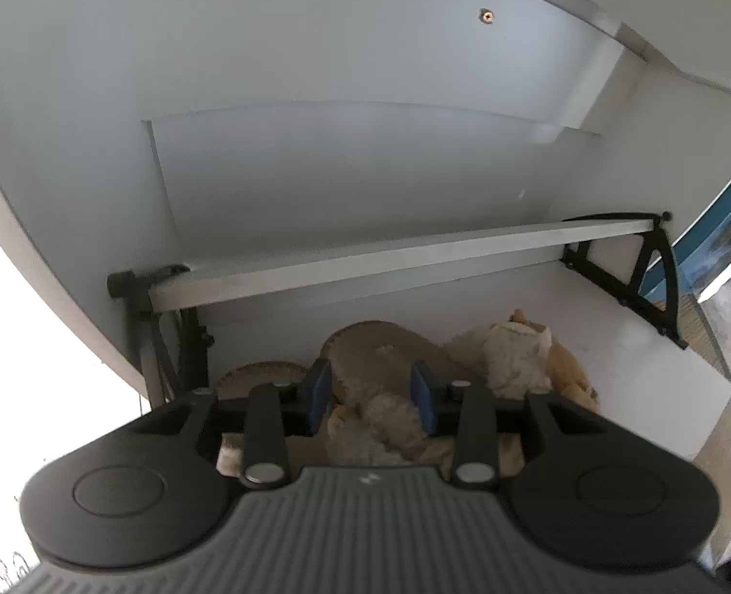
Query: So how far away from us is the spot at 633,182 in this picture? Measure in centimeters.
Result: 31.0
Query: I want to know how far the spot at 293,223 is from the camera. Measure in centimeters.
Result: 32.6
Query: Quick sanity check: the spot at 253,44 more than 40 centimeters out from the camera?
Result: Nope
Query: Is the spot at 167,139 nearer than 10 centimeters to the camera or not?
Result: Nope
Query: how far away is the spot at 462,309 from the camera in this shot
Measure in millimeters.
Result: 339
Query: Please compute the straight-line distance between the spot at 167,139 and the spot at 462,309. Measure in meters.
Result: 0.295
